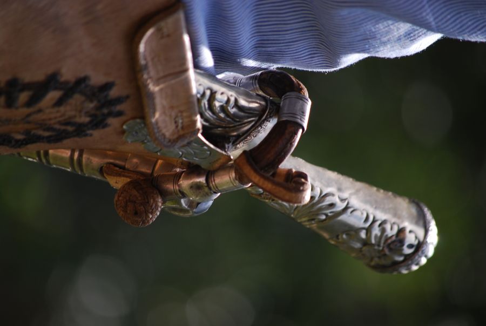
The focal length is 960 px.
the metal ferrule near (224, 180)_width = 12 mm
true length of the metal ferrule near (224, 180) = 20 mm
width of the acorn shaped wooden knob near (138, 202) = 22 mm
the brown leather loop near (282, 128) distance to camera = 432 mm
